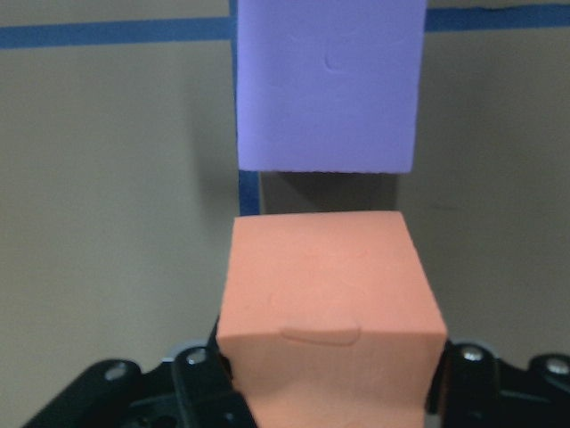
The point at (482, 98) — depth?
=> Somewhere near 19.1 centimetres.
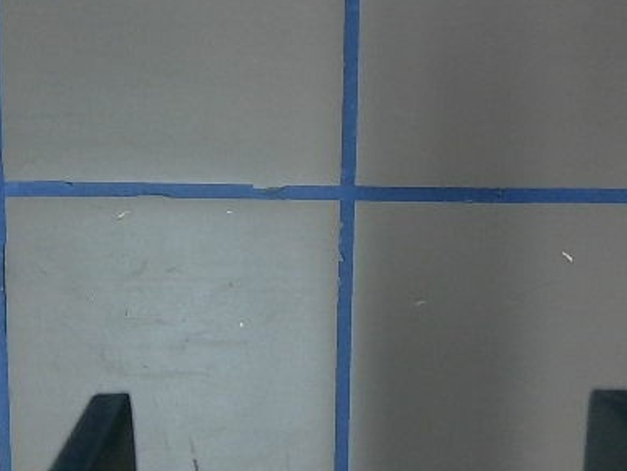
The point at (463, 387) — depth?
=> Somewhere near 52.1 centimetres.
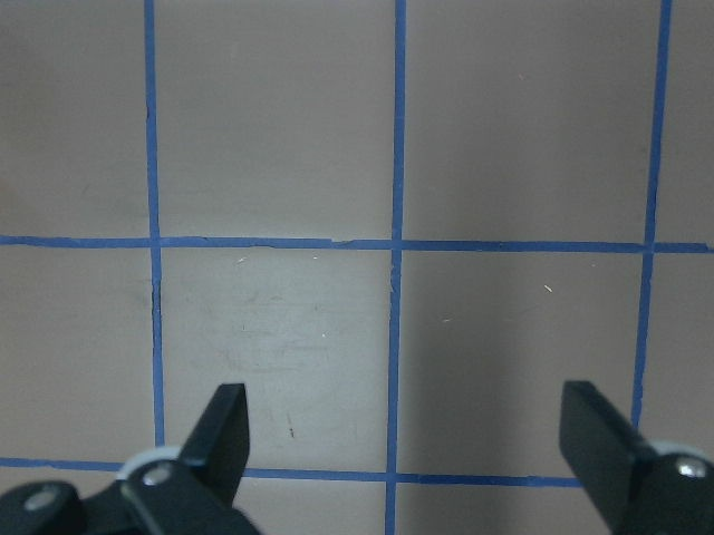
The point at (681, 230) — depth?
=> Somewhere near 49.7 centimetres.
